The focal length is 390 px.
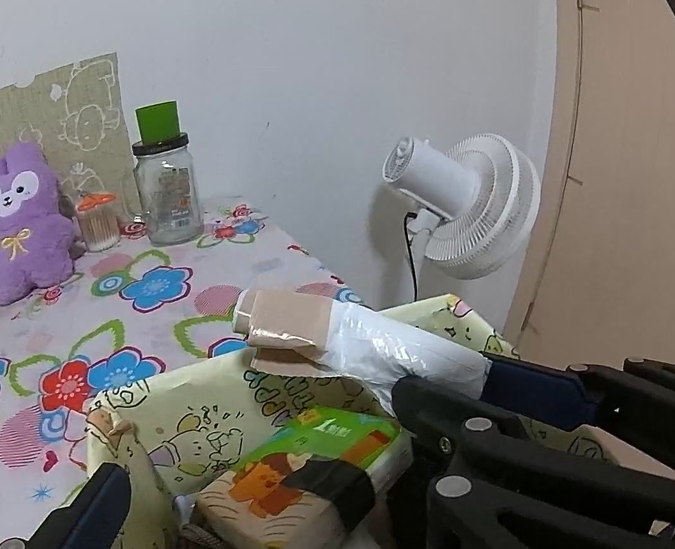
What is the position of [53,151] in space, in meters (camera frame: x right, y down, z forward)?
(-0.403, -0.211, 0.456)

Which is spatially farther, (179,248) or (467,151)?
(467,151)

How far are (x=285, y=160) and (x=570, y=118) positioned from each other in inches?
31.83

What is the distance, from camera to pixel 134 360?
0.299 meters

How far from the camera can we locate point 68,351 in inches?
12.00

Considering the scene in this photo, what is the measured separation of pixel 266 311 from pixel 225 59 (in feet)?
1.857

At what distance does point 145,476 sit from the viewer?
14.6 cm

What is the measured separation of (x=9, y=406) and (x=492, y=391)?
0.361 metres

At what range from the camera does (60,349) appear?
306 millimetres

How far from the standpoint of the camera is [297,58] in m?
0.605

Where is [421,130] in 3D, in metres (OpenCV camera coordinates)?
(0.186, -0.315, 0.803)

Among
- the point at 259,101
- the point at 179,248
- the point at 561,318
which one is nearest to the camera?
the point at 179,248

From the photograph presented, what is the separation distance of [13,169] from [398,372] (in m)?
0.557

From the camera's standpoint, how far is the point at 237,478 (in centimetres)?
12.5

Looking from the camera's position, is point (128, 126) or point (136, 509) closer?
point (136, 509)

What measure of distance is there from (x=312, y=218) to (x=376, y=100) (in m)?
0.271

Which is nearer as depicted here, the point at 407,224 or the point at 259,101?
the point at 259,101

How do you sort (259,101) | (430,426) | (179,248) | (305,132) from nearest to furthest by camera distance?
(430,426) → (179,248) → (259,101) → (305,132)

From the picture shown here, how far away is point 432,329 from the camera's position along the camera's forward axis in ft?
0.711

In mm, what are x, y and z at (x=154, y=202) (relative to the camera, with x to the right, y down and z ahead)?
(-224, -100, 455)

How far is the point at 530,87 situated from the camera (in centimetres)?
90.4

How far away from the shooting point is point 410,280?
3.276 feet

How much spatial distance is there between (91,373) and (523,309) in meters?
1.263
